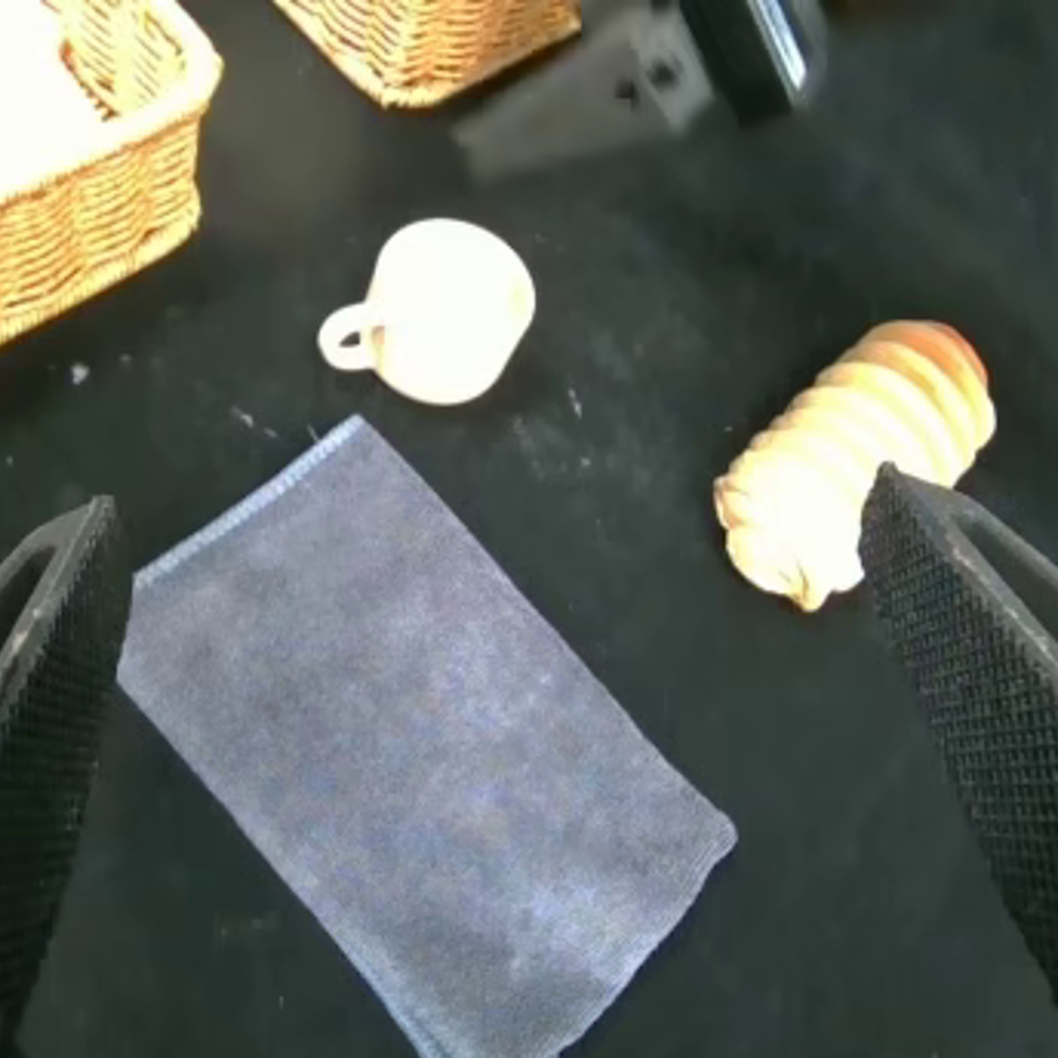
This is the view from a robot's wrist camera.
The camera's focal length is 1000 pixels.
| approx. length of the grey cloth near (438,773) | 17.8 cm. |
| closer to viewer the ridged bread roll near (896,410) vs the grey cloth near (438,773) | The grey cloth. |
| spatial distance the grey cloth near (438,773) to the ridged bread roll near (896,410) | 22.0 cm. |
